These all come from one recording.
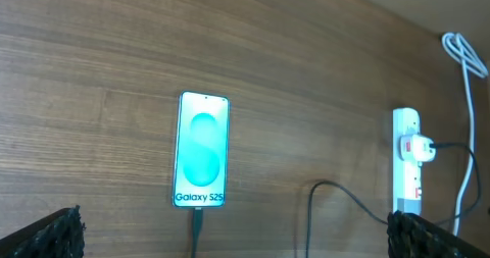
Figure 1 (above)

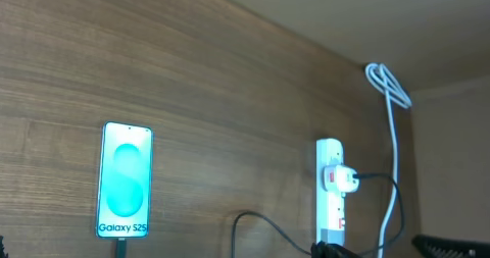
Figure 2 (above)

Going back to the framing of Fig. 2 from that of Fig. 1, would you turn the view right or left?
right
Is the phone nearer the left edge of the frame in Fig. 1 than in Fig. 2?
no
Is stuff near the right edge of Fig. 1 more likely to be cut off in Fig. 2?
no
